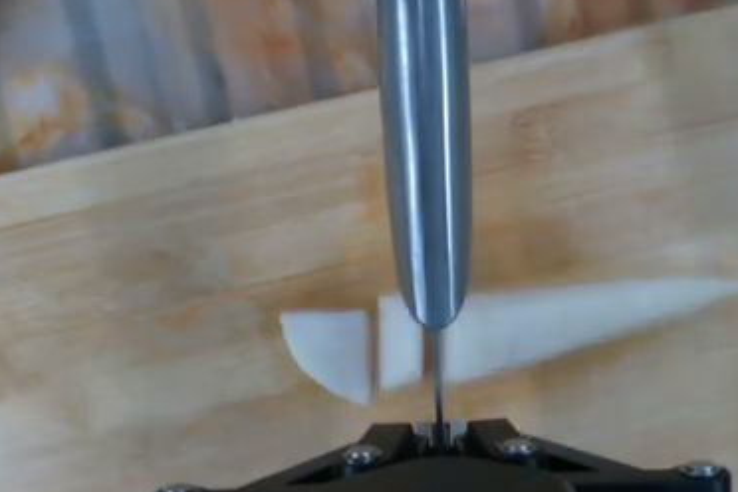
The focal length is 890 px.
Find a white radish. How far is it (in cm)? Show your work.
Location: (328, 336)
Edge pixels: (324, 313), (326, 388)
Size in pixels = sqrt((326 - 324)**2 + (388 - 313)**2) = 75 px
True size ~ 2.7 cm
Distance = focal length * true size / size in pixels = 890 * 2.7 / 75 = 32.0 cm
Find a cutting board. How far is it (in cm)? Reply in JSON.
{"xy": [86, 280], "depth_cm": 32.3}
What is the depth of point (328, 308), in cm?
32.6
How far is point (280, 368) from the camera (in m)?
0.327
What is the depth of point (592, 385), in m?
0.331
